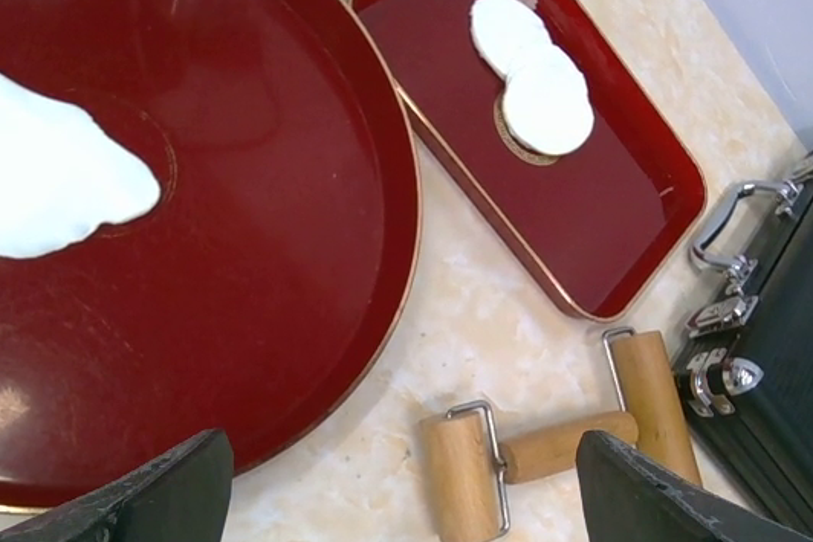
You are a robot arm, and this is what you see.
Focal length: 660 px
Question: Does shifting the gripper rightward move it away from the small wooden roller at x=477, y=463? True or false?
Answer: False.

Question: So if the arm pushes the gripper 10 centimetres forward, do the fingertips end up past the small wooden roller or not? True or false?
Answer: True.

